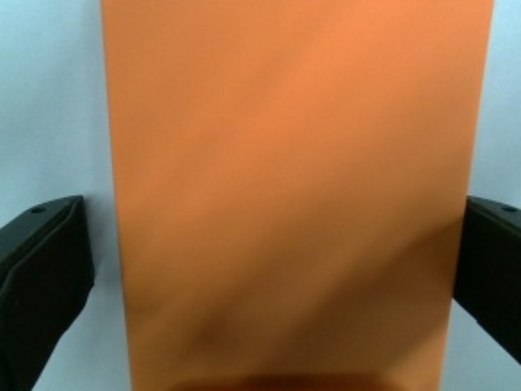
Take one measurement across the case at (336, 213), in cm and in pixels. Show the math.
True span ≈ 6.9 cm
Edge pixels: (118, 213), (463, 213)
Span in pixels = 463 - 118 = 345 px
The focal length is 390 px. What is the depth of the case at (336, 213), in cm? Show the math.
Distance = focal length * true span / span in pixels = 390 * 6.9 / 345 = 7.8 cm
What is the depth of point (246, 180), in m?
0.07
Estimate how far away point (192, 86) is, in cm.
7.1
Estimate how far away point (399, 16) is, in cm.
6.8
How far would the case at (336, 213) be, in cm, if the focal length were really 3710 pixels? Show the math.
Distance = focal length * true span / span in pixels = 3710 * 6.9 / 345 = 74.2 cm
